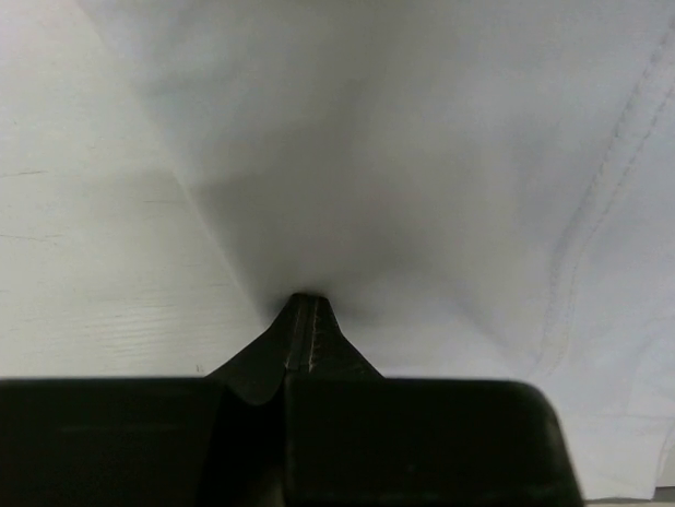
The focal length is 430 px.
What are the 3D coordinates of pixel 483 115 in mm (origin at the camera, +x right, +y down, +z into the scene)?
(35, -33, 103)

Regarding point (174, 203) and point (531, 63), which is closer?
point (531, 63)

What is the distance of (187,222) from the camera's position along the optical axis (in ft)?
0.41

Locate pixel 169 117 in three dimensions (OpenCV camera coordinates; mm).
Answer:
(-40, -33, 102)

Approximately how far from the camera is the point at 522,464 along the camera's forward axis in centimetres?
3.0

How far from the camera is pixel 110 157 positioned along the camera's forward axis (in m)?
0.11

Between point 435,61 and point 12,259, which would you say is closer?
point 435,61

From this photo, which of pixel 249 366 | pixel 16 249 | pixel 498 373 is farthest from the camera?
pixel 498 373

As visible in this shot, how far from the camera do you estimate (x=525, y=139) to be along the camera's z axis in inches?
4.24

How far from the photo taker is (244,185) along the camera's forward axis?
11.7 centimetres

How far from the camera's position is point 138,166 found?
11.2 cm

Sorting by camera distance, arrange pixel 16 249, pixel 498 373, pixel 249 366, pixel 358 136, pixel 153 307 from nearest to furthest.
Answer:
pixel 249 366
pixel 358 136
pixel 16 249
pixel 153 307
pixel 498 373

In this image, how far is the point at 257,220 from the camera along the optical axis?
0.13 meters

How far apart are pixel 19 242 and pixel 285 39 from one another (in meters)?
0.10

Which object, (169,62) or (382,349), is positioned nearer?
(169,62)

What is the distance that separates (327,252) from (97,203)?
0.223 ft

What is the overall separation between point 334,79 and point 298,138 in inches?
0.68

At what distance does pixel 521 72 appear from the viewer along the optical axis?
0.315 feet

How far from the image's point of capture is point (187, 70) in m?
0.10

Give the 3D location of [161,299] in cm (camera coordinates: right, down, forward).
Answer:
(-6.3, 1.7, 15.0)

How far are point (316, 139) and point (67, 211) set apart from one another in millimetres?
76

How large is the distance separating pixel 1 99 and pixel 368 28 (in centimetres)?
8.7

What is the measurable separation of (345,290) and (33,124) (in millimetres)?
98
